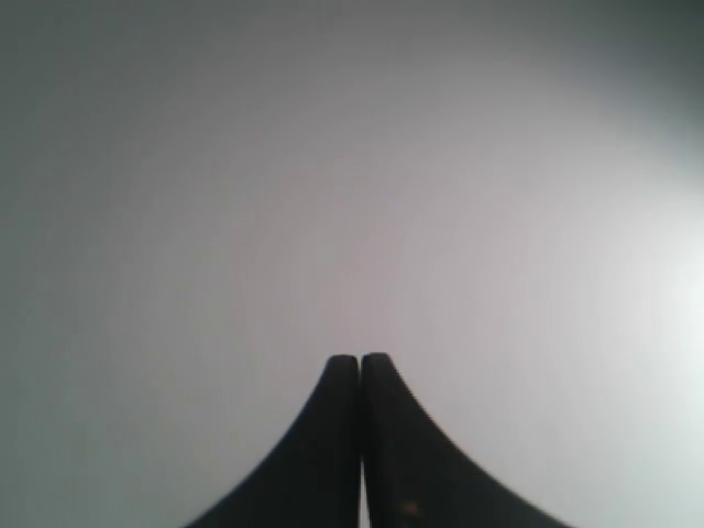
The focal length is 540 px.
point 314,418 or point 238,69 nearer to camera

Point 314,418.

What's the range from the camera to point 111,463?

50.3 centimeters.

Distance, point 252,399 to point 222,210?

18.8 centimeters.

From this vantage point, how far off is point 252,399?

52.0 centimeters.

How far back from the lens is point 282,238?

54.6 centimeters.

Estimate the real-world distance between point 240,40 and point 111,463.

43.6 centimeters.

Range to point 240,40?

57.6 centimeters.

